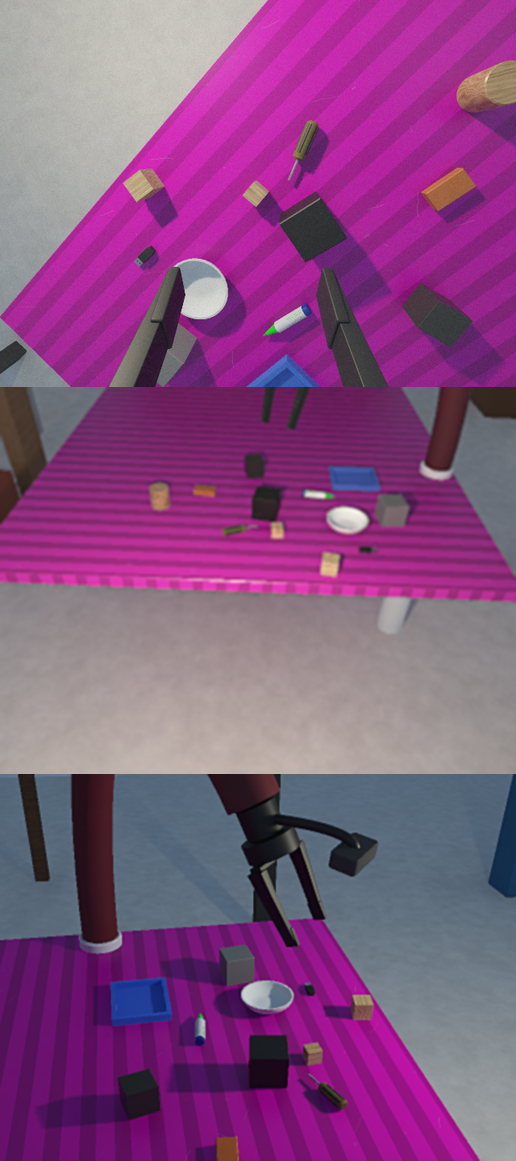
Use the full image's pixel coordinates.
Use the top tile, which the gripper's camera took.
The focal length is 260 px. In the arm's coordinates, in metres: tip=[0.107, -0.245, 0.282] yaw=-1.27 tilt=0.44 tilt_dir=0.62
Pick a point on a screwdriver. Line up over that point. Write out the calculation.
Screwdriver: at (304, 144)
Going straight down, the gripper lands at: (277, 199)
Error right in the image ~ 0.034 m
Error up in the image ~ 0.080 m
Image right, in the arm's axes = (cos(yaw), sin(yaw)) = (cos(-1.27), sin(-1.27)) = (0.296, -0.955)
Image up, in the arm's axes = (-sin(yaw), cos(yaw)) = (0.955, 0.296)
Move = error right * image right + error up * image up = 0.034 * (0.296, -0.955) + 0.080 * (0.955, 0.296) = (0.086, -0.009) m
New position = tip + move = (0.107, -0.245) + (0.086, -0.009) = (0.193, -0.254) m
Length of the move = sqrt(0.086**2 + (-0.009)**2) = 0.086 m
Lined up to begin with (within 0.02 m)? 0.086 >= 0.02, so no
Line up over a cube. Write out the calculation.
Cube: at (256, 193)
Going straight down, the gripper lands at: (277, 199)
Error right in the image ~ -0.028 m
Error up in the image ~ 0.013 m
Image right, in the arm's axes = (cos(yaw), sin(yaw)) = (cos(-1.27), sin(-1.27)) = (0.296, -0.955)
Image up, in the arm's axes = (-sin(yaw), cos(yaw)) = (0.955, 0.296)
Move = error right * image right + error up * image up = -0.028 * (0.296, -0.955) + 0.013 * (0.955, 0.296) = (0.004, 0.031) m
New position = tip + move = (0.107, -0.245) + (0.004, 0.031) = (0.111, -0.214) m
Length of the move = sqrt(0.004**2 + 0.031**2) = 0.031 m
Lined up to begin with (within 0.02 m)? 0.031 >= 0.02, so no
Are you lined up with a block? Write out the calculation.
Block: at (144, 185)
Going straight down, the gripper lands at: (277, 199)
Error right in the image ~ -0.188 m
Error up in the image ~ 0.021 m
Image right, in the arm's axes = (cos(yaw), sin(yaw)) = (cos(-1.27), sin(-1.27)) = (0.296, -0.955)
Image up, in the arm's axes = (-sin(yaw), cos(yaw)) = (0.955, 0.296)
Move = error right * image right + error up * image up = -0.188 * (0.296, -0.955) + 0.021 * (0.955, 0.296) = (-0.036, 0.186) m
New position = tip + move = (0.107, -0.245) + (-0.036, 0.186) = (0.071, -0.059) m
Length of the move = sqrt((-0.036)**2 + 0.186**2) = 0.189 m
Lined up (within 0.02 m)? 0.189 >= 0.02, so no
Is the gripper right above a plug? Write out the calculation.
Plug: at (145, 256)
Going straight down, the gripper lands at: (277, 199)
Error right in the image ~ -0.207 m
Error up in the image ~ -0.096 m
Image right, in the arm's axes = (cos(yaw), sin(yaw)) = (cos(-1.27), sin(-1.27)) = (0.296, -0.955)
Image up, in the arm's axes = (-sin(yaw), cos(yaw)) = (0.955, 0.296)
Move = error right * image right + error up * image up = -0.207 * (0.296, -0.955) + (-0.096) * (0.955, 0.296) = (-0.153, 0.169) m
New position = tip + move = (0.107, -0.245) + (-0.153, 0.169) = (-0.046, -0.076) m
Length of the move = sqrt((-0.153)**2 + 0.169**2) = 0.228 m
Lined up (within 0.02 m)? 0.228 >= 0.02, so no
